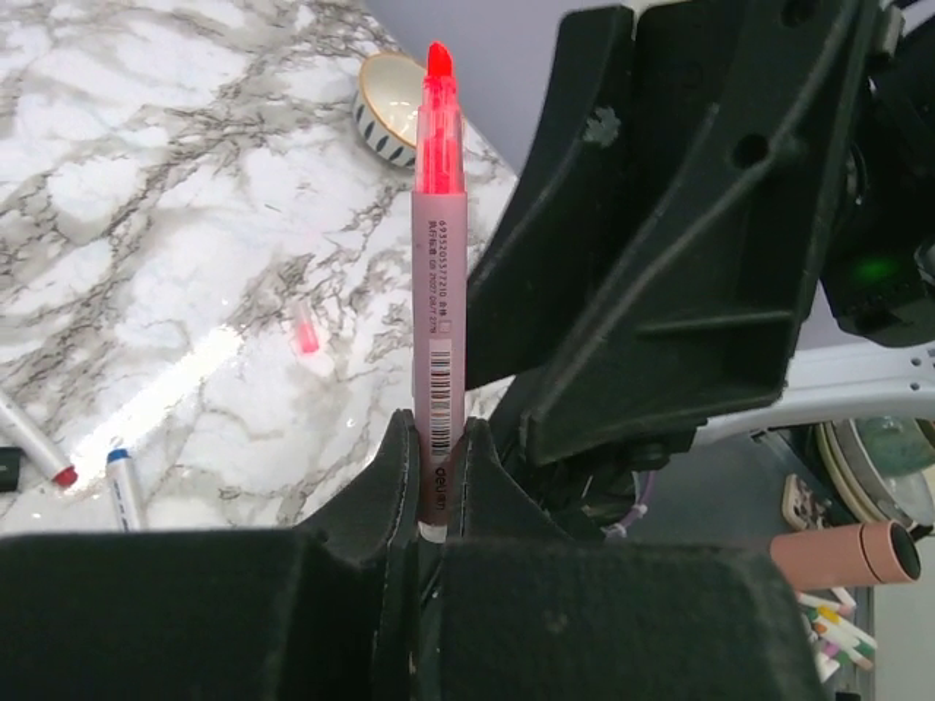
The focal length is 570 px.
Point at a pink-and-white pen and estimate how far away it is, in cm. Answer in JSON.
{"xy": [440, 200], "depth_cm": 10.6}
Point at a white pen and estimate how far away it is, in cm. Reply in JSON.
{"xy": [18, 427], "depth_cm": 30.8}
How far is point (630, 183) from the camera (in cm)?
17.1
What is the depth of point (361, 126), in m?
0.522
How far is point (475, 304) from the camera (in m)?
0.144
